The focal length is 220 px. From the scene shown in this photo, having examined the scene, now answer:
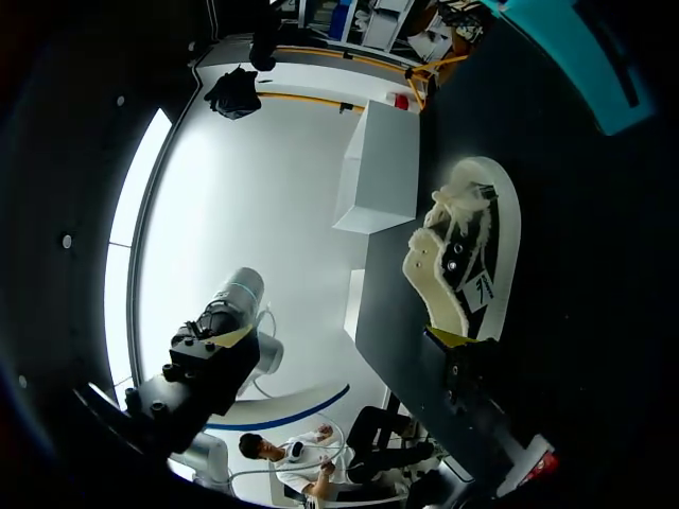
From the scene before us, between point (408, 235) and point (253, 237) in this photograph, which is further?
point (253, 237)

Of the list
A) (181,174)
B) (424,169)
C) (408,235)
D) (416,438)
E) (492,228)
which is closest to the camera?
(492,228)

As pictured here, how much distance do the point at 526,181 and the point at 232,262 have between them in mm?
1665

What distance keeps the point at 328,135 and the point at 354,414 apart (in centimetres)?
239.5

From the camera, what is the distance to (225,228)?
4.957ft

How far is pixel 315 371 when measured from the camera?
153.1 cm

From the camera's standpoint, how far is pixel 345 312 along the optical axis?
5.263 feet

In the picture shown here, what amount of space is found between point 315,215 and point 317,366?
1139mm

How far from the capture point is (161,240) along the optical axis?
1410 mm

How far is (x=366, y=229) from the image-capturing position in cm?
71.4

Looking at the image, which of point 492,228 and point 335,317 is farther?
point 335,317

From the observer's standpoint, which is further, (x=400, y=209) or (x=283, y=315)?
(x=283, y=315)

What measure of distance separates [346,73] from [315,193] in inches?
48.69

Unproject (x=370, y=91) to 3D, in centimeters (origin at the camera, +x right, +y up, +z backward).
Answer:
(28.9, 160.6, -179.5)

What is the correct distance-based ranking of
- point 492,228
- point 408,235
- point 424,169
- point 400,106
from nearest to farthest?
point 492,228
point 424,169
point 408,235
point 400,106

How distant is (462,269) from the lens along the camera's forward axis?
19.2cm

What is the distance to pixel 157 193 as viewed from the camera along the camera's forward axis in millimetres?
1429

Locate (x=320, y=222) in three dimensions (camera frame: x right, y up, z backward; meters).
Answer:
(-0.153, 0.225, -1.628)

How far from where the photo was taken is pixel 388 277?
0.572m

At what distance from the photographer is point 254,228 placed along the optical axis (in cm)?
154.6

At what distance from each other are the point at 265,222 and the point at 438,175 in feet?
4.577

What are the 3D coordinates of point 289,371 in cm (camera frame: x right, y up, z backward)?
(-39.8, -90.0, -149.1)

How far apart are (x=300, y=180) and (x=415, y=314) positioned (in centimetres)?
147.1
